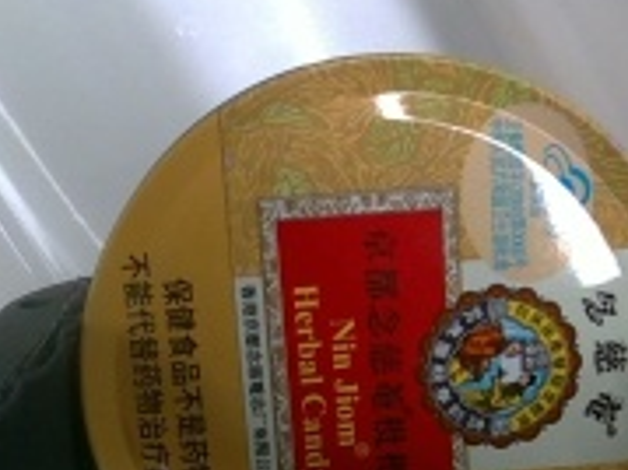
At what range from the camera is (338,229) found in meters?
0.08

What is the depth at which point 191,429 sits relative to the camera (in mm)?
83

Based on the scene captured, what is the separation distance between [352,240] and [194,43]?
0.15 meters

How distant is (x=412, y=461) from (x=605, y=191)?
0.04 metres

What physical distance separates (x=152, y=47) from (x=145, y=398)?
0.507ft

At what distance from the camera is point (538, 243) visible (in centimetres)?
8.2

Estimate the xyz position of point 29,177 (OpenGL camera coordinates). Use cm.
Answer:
(-8.0, 1.6, -21.6)

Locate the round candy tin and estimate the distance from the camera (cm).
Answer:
[391, 359], 8.2 cm

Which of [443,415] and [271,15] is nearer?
[443,415]

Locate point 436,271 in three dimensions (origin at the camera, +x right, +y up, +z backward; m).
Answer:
(0.013, -0.004, -0.081)

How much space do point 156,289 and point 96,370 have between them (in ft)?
0.04

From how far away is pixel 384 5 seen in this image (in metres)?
0.22

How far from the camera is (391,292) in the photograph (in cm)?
8.1

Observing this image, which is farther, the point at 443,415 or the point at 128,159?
the point at 128,159

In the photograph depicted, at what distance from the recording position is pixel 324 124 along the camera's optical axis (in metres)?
0.08

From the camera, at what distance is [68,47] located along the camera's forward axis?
215 millimetres

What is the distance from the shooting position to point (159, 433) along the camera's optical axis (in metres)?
0.08
